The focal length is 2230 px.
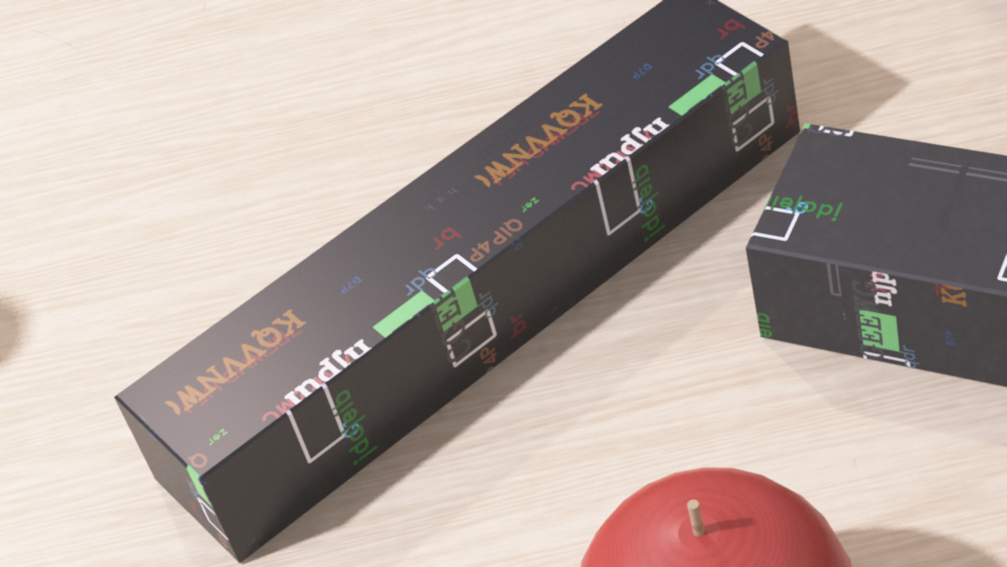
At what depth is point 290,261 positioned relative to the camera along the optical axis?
2.168 ft

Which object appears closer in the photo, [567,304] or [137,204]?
[567,304]

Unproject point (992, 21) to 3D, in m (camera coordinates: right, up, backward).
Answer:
(0.148, 0.079, -0.672)

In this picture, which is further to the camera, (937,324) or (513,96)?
(513,96)

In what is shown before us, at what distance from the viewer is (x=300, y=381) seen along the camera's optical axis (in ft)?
1.890

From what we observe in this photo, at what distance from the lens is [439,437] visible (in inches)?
23.76

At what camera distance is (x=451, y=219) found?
606 mm

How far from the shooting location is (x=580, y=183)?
60.6 cm

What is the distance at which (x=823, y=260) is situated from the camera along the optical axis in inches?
22.44

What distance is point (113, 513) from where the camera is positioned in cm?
60.8

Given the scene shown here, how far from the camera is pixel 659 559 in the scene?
490 millimetres

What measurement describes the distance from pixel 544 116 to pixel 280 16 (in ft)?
0.486

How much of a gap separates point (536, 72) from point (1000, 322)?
194mm

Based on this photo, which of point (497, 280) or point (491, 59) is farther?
point (491, 59)

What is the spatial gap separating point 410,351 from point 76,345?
120mm

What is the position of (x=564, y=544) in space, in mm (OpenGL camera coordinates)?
(16, -67, -571)

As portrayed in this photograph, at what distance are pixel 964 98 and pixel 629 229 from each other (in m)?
0.110
